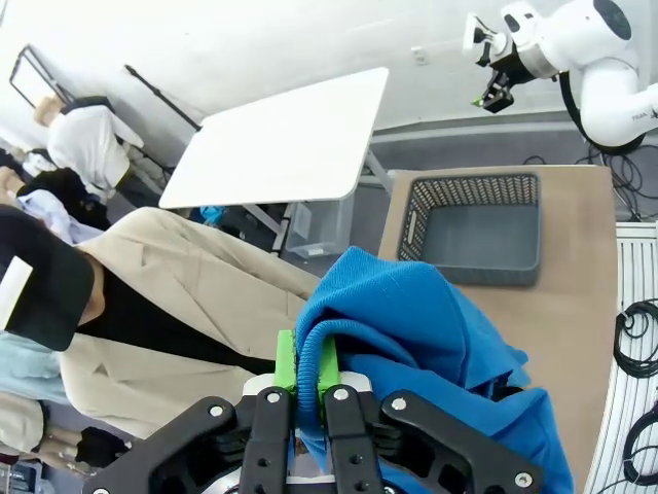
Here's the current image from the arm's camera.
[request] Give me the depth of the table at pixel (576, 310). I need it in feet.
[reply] 2.1
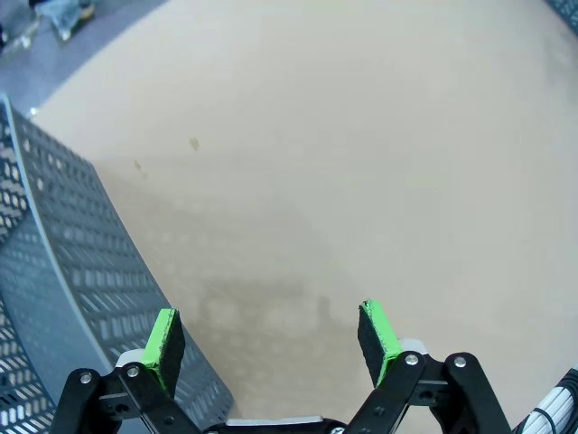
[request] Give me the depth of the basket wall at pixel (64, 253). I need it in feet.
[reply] 0.5
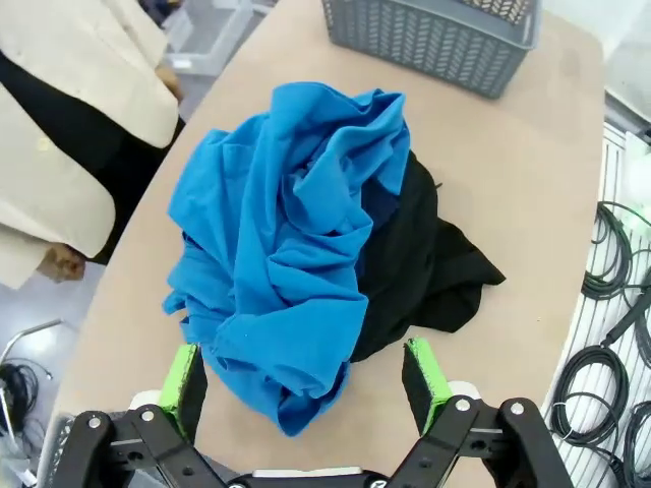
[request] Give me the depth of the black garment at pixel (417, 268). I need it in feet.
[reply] 1.2
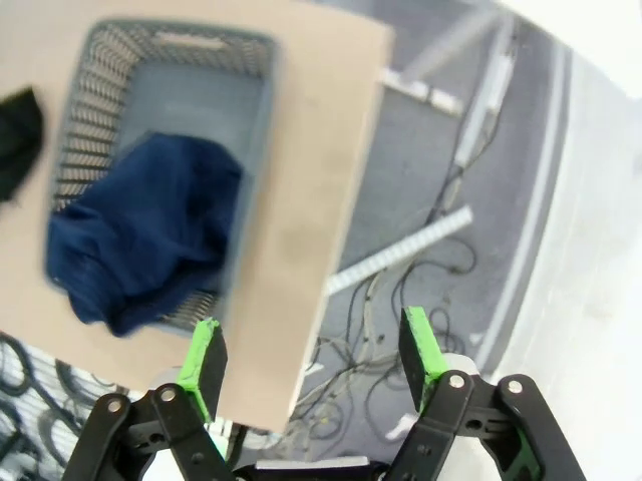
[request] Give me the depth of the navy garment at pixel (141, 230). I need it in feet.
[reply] 1.1
